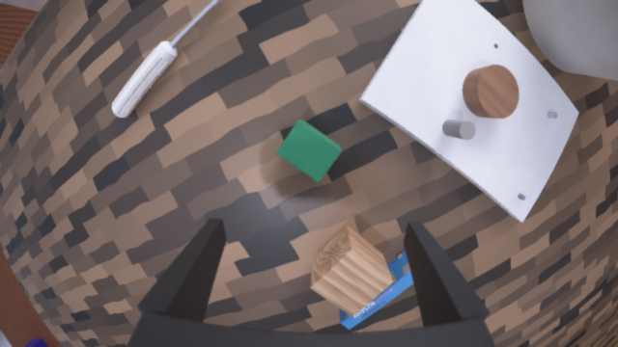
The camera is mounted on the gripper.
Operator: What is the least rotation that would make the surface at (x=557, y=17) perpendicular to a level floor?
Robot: 9°
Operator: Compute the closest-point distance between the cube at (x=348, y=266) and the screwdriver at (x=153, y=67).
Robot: 19.5 cm
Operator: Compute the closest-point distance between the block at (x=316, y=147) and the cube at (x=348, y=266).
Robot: 4.9 cm
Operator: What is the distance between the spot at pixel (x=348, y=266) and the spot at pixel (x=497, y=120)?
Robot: 16.0 cm
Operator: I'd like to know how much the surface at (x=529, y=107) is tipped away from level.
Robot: 0°
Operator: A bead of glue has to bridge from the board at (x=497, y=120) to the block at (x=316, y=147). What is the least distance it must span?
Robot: 3.6 cm
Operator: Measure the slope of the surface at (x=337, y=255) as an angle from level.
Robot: 89°
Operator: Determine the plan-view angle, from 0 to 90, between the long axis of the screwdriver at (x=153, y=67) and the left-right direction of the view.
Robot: 41°
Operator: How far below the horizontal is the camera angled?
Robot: 77°
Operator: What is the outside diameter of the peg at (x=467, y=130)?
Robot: 1.2 cm
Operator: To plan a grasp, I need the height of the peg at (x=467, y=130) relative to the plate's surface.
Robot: 2.8 cm
